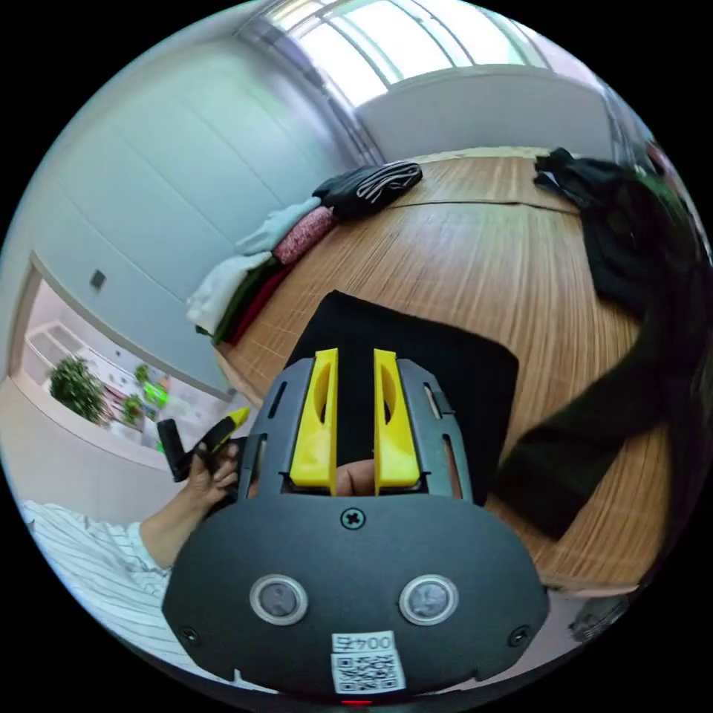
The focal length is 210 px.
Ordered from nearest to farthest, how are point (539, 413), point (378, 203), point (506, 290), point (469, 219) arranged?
point (539, 413) → point (506, 290) → point (469, 219) → point (378, 203)

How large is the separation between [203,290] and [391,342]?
3.402 ft

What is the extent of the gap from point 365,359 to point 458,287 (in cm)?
28.2

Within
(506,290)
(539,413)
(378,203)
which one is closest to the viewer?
(539,413)

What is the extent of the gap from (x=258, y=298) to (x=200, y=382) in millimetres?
1465

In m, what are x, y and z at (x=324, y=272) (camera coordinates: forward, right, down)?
(0.755, -0.134, -0.353)

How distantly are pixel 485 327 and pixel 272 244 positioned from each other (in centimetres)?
94.4

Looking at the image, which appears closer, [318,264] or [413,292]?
[413,292]

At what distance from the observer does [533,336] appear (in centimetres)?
30.6

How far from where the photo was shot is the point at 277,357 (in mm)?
646

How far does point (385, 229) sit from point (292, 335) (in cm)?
53.1

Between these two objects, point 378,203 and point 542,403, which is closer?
point 542,403

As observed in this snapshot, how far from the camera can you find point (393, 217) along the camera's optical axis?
0.729 m

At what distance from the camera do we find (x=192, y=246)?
1.308 meters

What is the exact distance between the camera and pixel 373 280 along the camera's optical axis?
0.587 meters

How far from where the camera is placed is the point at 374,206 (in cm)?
80.0

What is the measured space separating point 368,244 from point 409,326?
514 mm

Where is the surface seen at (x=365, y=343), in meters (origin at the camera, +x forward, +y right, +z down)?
(0.391, 0.010, -0.040)

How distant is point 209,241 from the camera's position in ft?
4.618

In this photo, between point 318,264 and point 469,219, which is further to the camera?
point 318,264

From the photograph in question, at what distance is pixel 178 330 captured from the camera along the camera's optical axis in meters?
1.435

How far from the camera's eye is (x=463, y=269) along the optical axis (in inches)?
17.68

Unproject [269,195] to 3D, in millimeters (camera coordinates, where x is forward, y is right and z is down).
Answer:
(1627, -931, -1748)
